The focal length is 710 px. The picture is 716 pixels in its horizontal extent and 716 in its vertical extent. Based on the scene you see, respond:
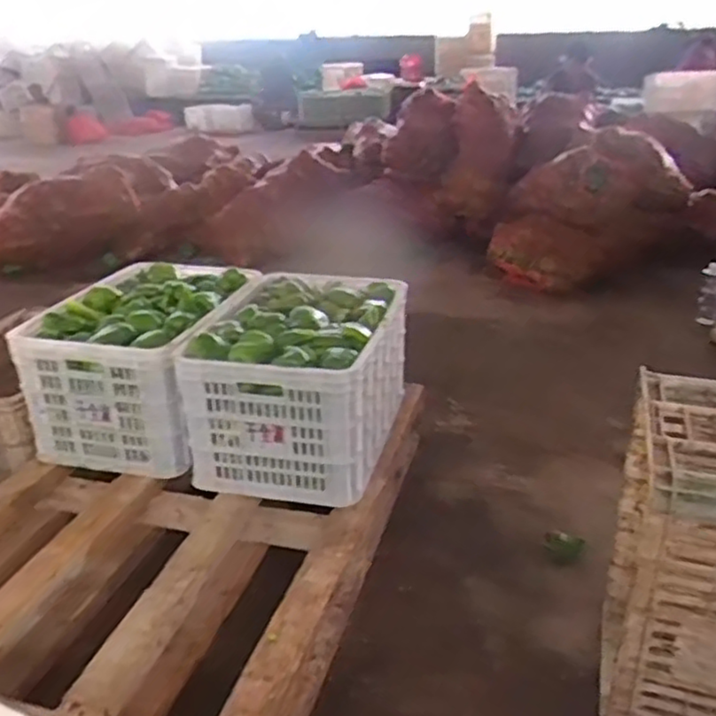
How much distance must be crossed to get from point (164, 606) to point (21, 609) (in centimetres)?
23.7

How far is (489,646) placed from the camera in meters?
1.20

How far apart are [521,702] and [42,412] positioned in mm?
1044

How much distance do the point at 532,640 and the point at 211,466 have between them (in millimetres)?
658

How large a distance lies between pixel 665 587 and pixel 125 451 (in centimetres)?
101.5

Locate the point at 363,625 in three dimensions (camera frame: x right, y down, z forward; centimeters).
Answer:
(1.0, 46.9, 123.9)

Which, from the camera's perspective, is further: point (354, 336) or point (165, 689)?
point (354, 336)

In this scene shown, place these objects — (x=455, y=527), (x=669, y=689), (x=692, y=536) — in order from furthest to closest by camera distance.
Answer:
(x=455, y=527) > (x=669, y=689) > (x=692, y=536)

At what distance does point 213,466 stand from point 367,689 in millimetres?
491

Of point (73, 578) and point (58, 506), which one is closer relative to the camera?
point (73, 578)

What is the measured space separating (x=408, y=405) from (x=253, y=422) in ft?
1.96

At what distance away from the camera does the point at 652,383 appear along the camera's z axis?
1040 mm

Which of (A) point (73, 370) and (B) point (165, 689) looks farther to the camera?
(A) point (73, 370)

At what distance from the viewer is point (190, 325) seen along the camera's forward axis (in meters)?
1.45

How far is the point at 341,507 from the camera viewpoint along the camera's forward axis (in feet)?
4.41

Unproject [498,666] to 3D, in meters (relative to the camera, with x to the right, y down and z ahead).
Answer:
(0.231, 0.508, 1.161)

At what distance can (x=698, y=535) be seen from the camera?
0.80 m

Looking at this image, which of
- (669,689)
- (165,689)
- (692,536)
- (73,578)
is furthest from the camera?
(73,578)

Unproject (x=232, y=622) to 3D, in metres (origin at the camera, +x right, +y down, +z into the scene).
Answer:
(-0.224, 0.472, 1.259)

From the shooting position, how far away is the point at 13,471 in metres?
1.47

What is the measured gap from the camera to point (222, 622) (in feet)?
4.09

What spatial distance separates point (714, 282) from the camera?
256.6cm

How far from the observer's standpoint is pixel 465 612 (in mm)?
1272
